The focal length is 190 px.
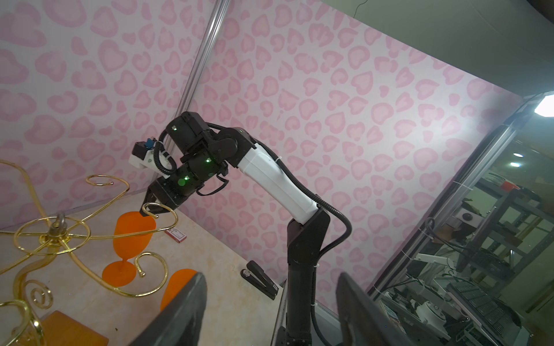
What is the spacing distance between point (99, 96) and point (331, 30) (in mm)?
749

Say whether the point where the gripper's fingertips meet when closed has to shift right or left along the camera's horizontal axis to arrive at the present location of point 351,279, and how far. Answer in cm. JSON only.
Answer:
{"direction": "right", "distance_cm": 3.6}

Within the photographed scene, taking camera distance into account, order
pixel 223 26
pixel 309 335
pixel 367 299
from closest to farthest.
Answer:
pixel 367 299 → pixel 309 335 → pixel 223 26

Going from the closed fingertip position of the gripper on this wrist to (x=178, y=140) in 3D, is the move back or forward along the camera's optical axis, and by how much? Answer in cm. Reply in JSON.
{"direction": "forward", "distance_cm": 28.4}

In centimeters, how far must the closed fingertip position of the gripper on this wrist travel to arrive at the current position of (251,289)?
69.3

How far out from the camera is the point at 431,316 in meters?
1.069

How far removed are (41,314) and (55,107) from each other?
1.392 ft

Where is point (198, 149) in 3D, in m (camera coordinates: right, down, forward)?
(-0.147, -0.043, 0.391)

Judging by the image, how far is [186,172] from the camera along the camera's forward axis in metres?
0.394

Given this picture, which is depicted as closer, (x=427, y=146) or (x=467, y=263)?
(x=467, y=263)

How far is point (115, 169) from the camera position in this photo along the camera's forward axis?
0.695m

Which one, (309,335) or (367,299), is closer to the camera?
(367,299)

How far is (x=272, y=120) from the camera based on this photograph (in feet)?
2.518

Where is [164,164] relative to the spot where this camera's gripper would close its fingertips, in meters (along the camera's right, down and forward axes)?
(-0.221, -0.066, 0.310)

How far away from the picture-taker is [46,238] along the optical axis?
204 millimetres

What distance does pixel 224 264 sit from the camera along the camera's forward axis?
0.726 metres

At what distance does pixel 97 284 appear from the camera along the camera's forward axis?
0.473m

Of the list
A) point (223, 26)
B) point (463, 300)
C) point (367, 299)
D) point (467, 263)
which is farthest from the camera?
point (223, 26)

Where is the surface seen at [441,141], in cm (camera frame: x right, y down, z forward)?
(56.4, -9.7, 64.1)

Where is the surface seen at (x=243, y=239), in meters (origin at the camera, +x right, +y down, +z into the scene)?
(-0.124, 0.279, 0.868)

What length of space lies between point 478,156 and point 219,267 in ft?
3.011

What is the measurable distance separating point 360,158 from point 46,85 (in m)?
0.888

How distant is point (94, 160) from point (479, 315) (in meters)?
1.175

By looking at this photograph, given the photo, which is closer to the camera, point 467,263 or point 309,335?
point 309,335

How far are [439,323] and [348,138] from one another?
1148 millimetres

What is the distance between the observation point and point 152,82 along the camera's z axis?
0.656 metres

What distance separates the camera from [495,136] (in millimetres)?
581
